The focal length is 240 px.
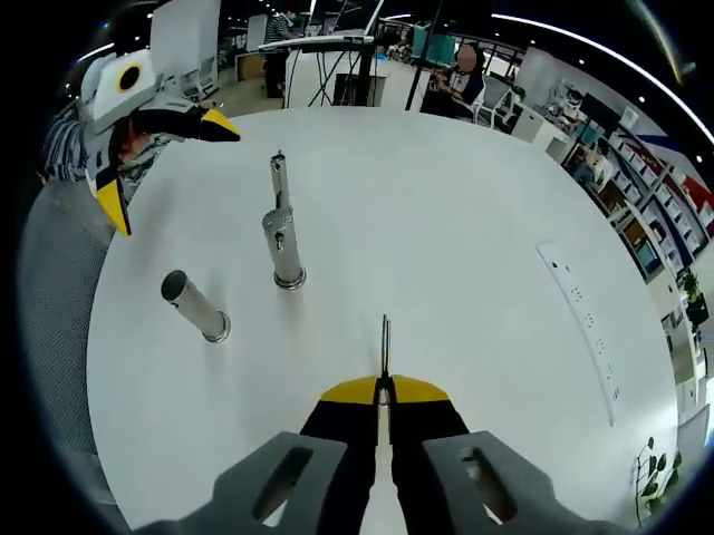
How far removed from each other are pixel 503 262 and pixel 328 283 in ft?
0.63

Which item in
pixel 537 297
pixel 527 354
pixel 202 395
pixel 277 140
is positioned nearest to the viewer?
pixel 202 395

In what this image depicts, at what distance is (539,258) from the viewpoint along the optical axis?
26.1 cm

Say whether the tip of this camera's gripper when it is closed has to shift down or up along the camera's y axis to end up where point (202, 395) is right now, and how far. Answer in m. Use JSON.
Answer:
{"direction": "down", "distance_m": 0.026}

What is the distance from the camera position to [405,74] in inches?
54.78

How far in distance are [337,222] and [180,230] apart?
7.01 inches

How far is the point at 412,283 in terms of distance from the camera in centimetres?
20.3

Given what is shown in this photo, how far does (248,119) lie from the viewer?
0.36 m

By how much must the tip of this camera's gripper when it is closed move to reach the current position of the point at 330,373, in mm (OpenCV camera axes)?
(-32, 8, 25)

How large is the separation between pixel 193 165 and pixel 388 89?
6.204 ft

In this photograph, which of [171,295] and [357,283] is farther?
[357,283]

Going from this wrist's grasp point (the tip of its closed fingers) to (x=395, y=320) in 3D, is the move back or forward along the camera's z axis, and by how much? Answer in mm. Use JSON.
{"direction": "forward", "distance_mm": 56}

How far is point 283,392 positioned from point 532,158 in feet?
2.57

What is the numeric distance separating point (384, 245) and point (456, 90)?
2280mm

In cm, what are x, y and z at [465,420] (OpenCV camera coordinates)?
(7.1, 11.2, 14.3)

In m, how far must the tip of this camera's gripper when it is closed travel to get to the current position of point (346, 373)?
0.04

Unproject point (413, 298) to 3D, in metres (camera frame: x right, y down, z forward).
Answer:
(0.035, 0.021, 0.195)

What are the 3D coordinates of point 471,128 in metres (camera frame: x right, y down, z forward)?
(0.272, -0.394, 0.517)

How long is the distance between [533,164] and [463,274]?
0.55 metres

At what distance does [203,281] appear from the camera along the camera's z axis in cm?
16.8

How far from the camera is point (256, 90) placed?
256.5 centimetres

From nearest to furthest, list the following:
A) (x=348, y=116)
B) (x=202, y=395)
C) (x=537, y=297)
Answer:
1. (x=202, y=395)
2. (x=537, y=297)
3. (x=348, y=116)

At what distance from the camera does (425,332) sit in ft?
0.59

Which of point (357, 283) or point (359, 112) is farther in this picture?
point (359, 112)

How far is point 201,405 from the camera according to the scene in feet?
0.38

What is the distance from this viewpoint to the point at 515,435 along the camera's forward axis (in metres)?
0.14

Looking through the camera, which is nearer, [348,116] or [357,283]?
[357,283]
